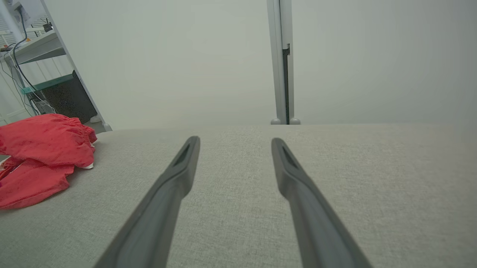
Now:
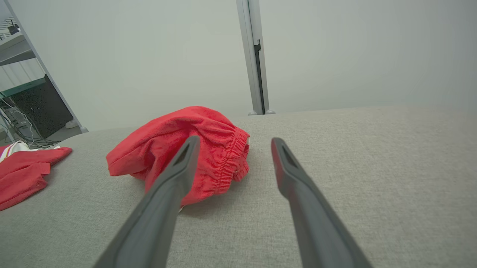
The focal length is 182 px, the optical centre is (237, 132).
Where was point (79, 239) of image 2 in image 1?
[97, 255]
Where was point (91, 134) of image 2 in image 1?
[114, 134]
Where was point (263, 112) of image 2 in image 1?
[287, 121]
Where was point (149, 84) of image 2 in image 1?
[172, 85]
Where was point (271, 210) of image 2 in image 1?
hidden
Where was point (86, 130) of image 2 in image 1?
[109, 128]
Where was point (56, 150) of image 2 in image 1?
[80, 149]
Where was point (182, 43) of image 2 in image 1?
[207, 45]
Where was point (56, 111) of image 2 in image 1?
[82, 106]
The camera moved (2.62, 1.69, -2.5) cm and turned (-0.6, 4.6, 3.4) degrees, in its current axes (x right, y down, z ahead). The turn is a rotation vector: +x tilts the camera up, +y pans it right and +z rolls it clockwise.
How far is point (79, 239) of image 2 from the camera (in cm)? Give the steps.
In image 1: (97, 255)
Lens distortion: too large to triangulate
Estimated depth ≈ 21.0 cm
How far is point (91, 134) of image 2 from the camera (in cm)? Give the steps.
In image 1: (114, 134)
Lens distortion: small
Corrected for the turn = (114, 134) rotated by (0.6, -4.6, -3.4) degrees = (92, 140)
Parallax in y = 140 − 134 = 6 px, too small to triangulate
Estimated depth ≈ 53.4 cm
